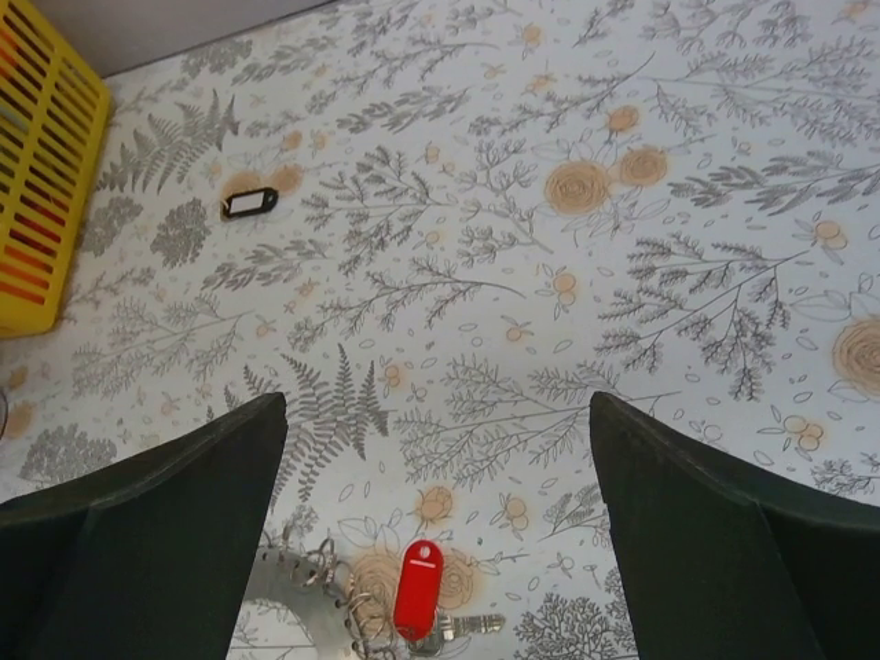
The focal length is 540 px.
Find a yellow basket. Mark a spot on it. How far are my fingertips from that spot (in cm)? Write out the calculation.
Where the fingertips would meet: at (435, 405), depth ~ 14.9 cm
Yellow basket: at (41, 179), depth ~ 44.0 cm
Ahead = object depth - fingertip depth = 44.0 - 14.9 = 29.1 cm
Right of the fingertips ~ -32.7 cm
Down from the fingertips ~ -14.8 cm
Distance = sqrt(ahead**2 + right**2 + down**2) = sqrt(29.1**2 + (-32.7)**2 + (-14.8)**2) = 46.2 cm
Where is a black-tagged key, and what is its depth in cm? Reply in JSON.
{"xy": [250, 204], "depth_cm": 41.7}
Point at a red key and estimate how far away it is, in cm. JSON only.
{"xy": [418, 587], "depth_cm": 28.1}
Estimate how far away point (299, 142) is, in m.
0.429
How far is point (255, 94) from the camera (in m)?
0.466
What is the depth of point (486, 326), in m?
0.325
